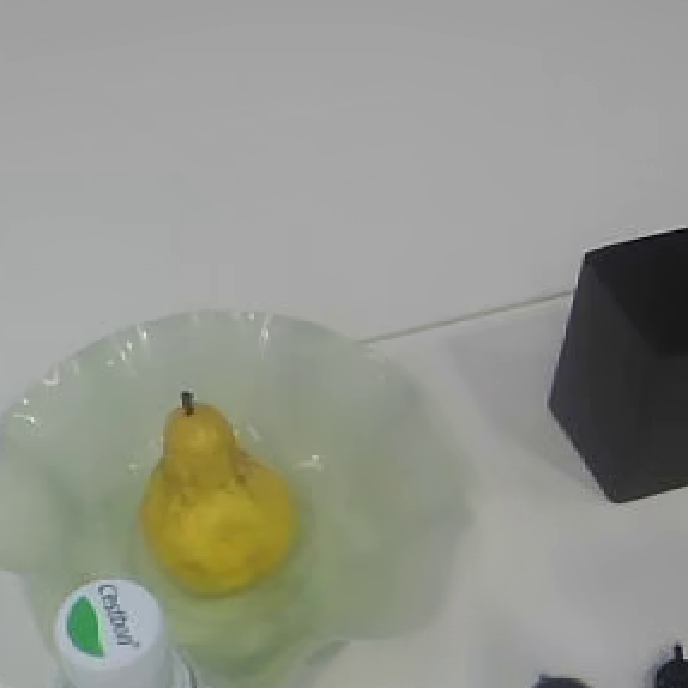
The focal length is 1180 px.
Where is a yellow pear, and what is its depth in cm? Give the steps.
Position in the image: (216, 511)
Edges: (163, 458), (270, 574)
Apparent span = √((270 − 163)² + (574 − 458)²) = 158 px
True span ≈ 7.1 cm
Distance = focal length × true span ÷ apparent span = 1180 × 7.1 ÷ 158 = 53.0 cm
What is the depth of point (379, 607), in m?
0.52
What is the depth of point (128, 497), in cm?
58.5
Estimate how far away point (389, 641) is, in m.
0.53
